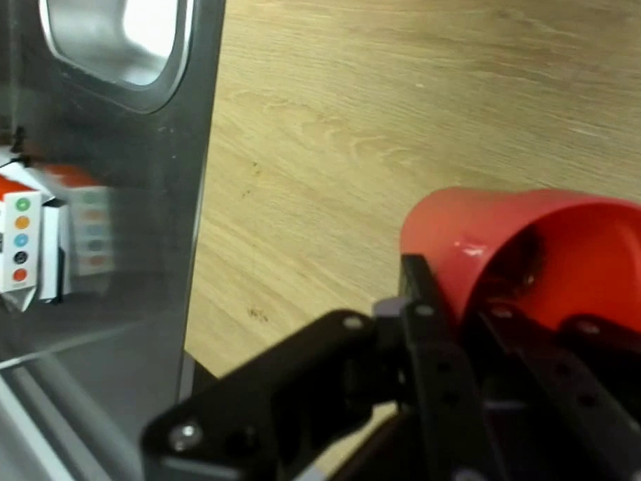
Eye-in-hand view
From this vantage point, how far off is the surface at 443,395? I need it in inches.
3.5
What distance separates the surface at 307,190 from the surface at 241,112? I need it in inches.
4.4
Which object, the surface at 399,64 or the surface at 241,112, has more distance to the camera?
surface at 241,112
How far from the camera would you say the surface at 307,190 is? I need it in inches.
18.2
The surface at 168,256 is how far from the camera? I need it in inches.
25.5
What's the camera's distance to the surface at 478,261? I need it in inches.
5.4
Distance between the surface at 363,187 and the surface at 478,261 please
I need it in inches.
11.3
